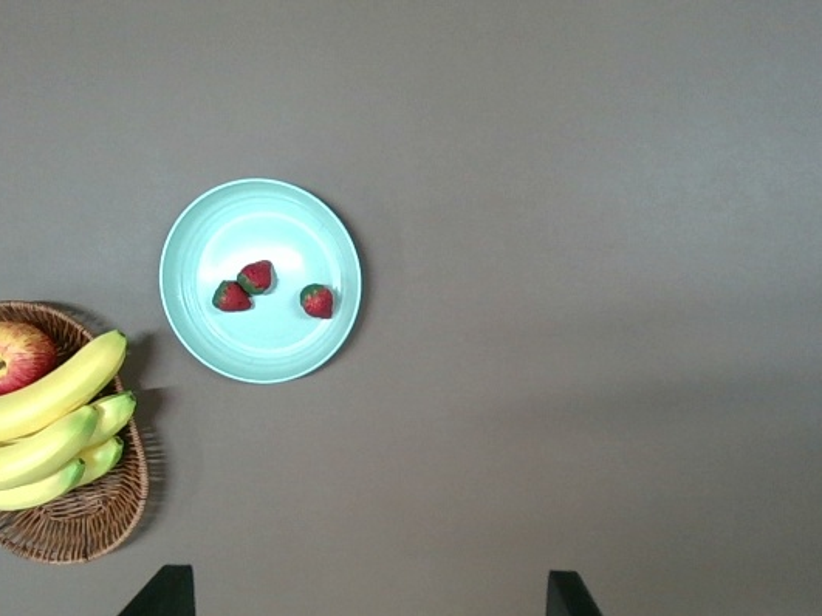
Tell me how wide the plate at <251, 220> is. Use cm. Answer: About 19.8 centimetres.
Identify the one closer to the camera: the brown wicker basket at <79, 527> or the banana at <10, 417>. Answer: Closer: the banana
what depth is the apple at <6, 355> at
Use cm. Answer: About 55.2 centimetres.
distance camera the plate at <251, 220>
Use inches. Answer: Its depth is about 23.4 inches.
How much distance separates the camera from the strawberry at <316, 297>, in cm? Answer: Maybe 58.0 centimetres.
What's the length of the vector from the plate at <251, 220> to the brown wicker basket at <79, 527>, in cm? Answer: Around 37.7 centimetres.
